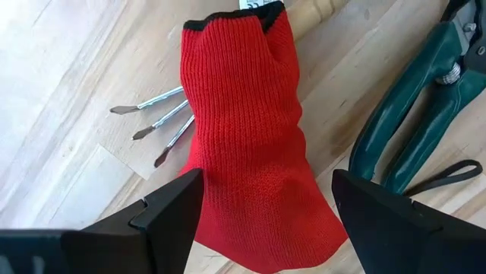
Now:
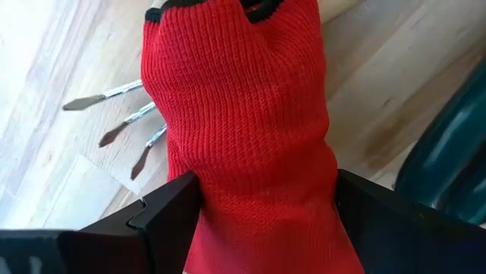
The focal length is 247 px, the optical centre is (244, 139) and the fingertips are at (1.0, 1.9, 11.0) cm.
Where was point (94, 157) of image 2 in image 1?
[112, 148]
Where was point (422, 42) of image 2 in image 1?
[363, 63]
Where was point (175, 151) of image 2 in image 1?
[201, 134]
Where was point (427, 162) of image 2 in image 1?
[367, 146]
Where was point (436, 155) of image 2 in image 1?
[372, 140]
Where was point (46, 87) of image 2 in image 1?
[78, 87]
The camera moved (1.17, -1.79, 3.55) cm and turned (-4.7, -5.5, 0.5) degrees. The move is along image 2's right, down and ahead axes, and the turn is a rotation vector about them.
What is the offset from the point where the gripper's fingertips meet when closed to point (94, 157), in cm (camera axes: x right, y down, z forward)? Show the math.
Match in image 1: (112, 148)
Lens distortion: small
Without the rotation = (112, 148) rotated by (4.7, 5.5, -0.5) degrees = (141, 129)
Parallax in x = 141 − 94 = 47 px
Pixels from centre = 141 − 244 = -103 px
Depth = (focal length × move right − pixels from centre × move ahead) ÷ parallax = (247 × 1.17 − (-103) × 3.55) ÷ 47 = (288.99 − (-365.65)) ÷ 47 = 654.64 ÷ 47 = 13.9 cm
Right of the camera = (x − centre x) × depth ÷ focal length = (94 − 244) × 13.9 ÷ 247 = -8.4 cm
Down from the camera = (y − centre y) × depth ÷ focal length = (157 − 139) × 13.9 ÷ 247 = 1.0 cm
Offset = (right, down, depth) − fingertips = (-8.4, 1.0, 13.9) − (1.0, 1.9, 11.0) = (-9.4, -0.9, 2.9) cm
Between the fingers? no
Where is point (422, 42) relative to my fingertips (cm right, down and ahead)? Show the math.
Match in image 1: (363, 63)
Lens distortion: small
Without the rotation = (363, 63) rotated by (4.7, 5.5, -0.5) degrees = (397, 34)
Parallax in x = 397 − 422 = -25 px
Pixels from centre = 397 − 244 = 153 px
Depth = (focal length × move right − pixels from centre × move ahead) ÷ parallax = (247 × 1.17 − 153 × 3.55) ÷ (-25) = (288.99 − 543.15) ÷ (-25) = -254.16 ÷ (-25) = 10.2 cm
Right of the camera ≈ 7.5 cm
Down from the camera ≈ -4.1 cm
Offset = (right, down, depth) − fingertips = (7.5, -4.1, 10.2) − (1.0, 1.9, 11.0) = (6.5, -6.0, -0.8) cm
Between the fingers? no
